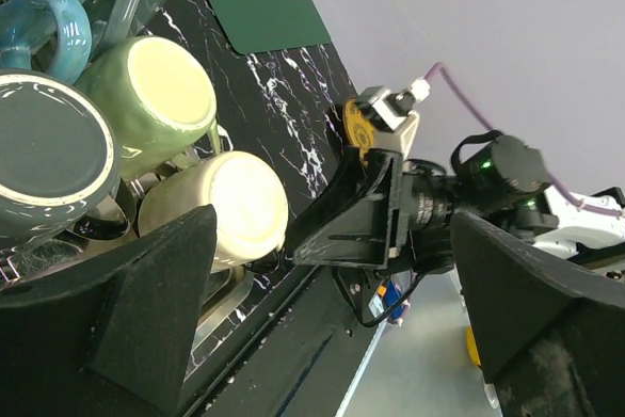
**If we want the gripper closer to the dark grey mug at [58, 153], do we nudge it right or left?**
Left

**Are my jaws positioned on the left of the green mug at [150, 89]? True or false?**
False

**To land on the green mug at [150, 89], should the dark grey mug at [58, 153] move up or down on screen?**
Up

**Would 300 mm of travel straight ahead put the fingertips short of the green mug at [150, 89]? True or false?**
False

